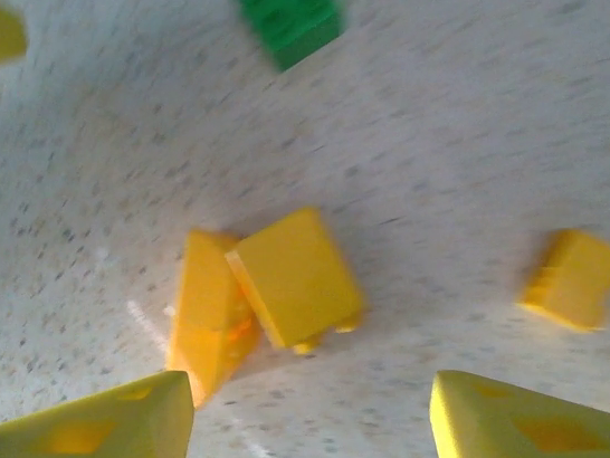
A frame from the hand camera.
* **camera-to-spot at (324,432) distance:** 169 mm
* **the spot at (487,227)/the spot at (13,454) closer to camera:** the spot at (13,454)
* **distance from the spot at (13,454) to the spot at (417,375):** 137 mm
